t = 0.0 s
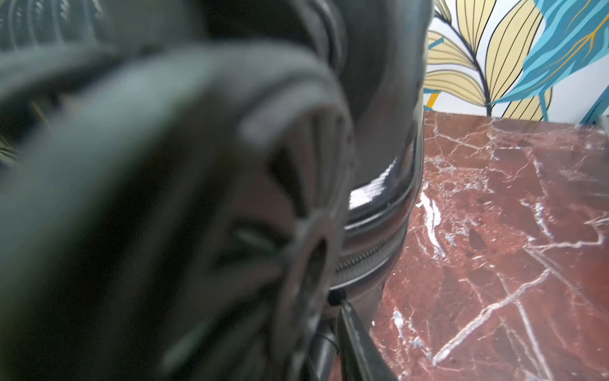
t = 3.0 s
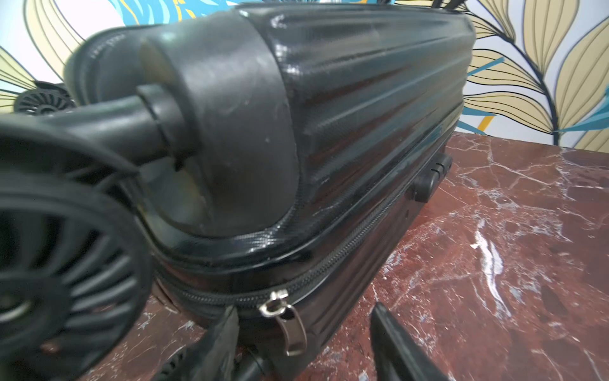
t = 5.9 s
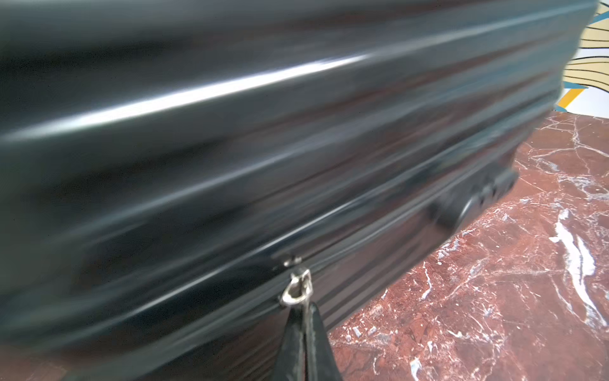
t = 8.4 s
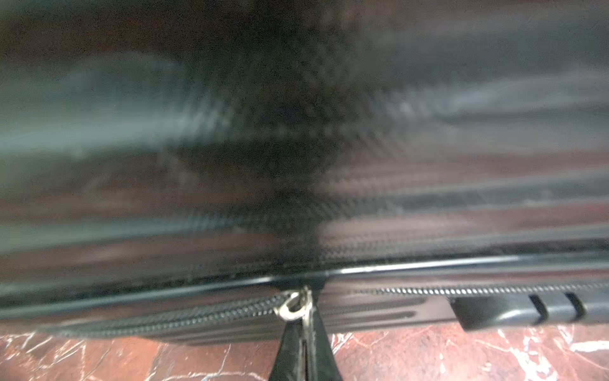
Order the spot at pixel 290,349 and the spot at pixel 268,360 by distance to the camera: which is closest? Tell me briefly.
That's the spot at pixel 290,349.
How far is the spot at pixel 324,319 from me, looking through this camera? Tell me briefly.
About 12.4 centimeters from the camera.
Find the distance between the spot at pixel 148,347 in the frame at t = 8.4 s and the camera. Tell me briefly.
The depth is 16.9 centimeters.
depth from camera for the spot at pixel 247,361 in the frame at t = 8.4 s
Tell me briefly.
Depth: 15.9 centimeters.
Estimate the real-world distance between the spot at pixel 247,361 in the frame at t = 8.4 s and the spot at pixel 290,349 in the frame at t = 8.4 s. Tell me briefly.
It's about 12.4 centimeters.
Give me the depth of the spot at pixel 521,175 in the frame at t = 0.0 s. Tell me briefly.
Around 30.4 centimeters.
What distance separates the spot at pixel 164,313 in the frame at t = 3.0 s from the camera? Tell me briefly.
I'd say 22.9 centimeters.
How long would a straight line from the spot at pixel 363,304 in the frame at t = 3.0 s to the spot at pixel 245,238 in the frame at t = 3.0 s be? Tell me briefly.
Close to 17.4 centimeters.
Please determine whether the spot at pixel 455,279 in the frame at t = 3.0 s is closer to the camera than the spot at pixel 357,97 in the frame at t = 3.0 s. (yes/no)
No
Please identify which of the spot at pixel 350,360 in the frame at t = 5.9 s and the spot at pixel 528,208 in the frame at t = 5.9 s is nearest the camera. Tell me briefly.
The spot at pixel 350,360 in the frame at t = 5.9 s sits closer.
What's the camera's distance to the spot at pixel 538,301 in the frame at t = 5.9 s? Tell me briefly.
17.1 centimeters.
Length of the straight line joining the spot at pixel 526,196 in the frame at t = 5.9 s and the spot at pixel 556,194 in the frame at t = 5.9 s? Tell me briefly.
Looks like 3.2 centimeters.
